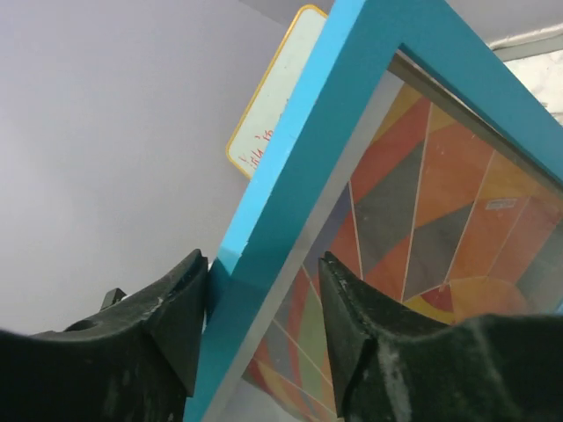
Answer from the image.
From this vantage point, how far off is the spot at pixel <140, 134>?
Maybe 72.0 centimeters.
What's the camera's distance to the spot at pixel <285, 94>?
64.7 centimeters.
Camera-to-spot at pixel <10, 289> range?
It's roughly 70.6 centimeters from the lens.
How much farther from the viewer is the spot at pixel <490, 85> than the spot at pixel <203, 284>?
Around 2.6 centimeters, I think.
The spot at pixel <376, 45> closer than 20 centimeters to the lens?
yes
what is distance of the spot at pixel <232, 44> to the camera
It's roughly 73.1 centimeters from the lens.
